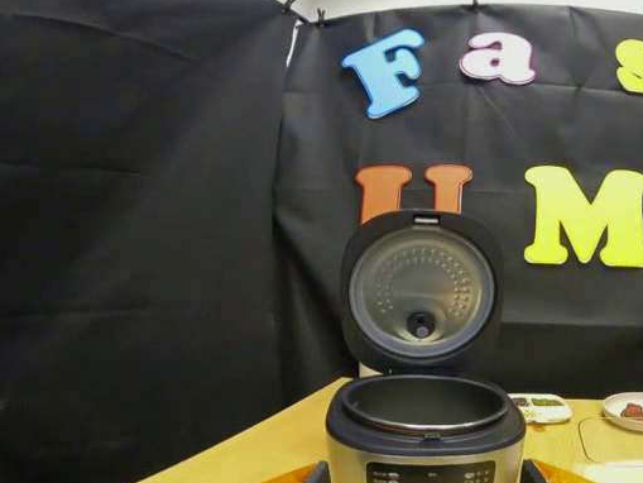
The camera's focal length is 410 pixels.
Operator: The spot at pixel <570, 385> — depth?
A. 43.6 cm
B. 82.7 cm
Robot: B. 82.7 cm
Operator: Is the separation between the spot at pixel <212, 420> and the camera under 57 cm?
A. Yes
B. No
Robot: B. No
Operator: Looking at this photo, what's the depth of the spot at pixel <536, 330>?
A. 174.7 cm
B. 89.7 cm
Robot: B. 89.7 cm
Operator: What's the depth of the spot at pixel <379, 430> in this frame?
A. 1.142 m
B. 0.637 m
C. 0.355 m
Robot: C. 0.355 m
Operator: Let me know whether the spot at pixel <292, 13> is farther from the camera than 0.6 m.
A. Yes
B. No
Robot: A. Yes
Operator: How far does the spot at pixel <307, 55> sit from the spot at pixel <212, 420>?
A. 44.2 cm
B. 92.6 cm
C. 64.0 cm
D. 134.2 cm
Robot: D. 134.2 cm
